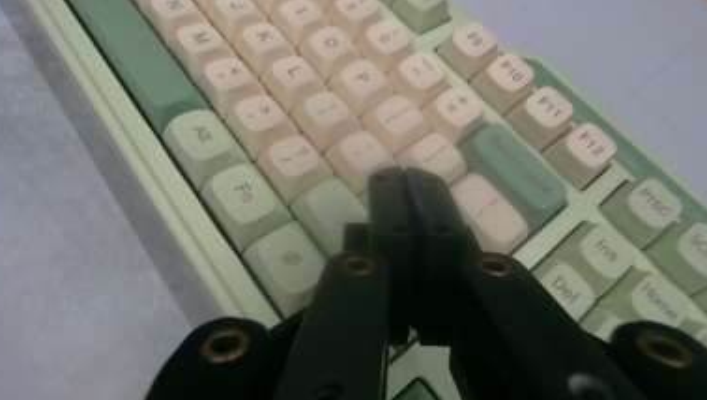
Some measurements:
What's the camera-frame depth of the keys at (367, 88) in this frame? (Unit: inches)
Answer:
5.4 in
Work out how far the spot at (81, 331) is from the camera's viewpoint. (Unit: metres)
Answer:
0.118 m
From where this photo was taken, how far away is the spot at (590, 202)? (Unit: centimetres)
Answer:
13.4 cm
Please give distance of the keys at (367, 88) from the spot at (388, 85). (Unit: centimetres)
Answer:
0.8 cm
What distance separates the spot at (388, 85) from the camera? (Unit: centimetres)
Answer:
14.1 cm
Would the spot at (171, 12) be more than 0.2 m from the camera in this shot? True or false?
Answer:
false
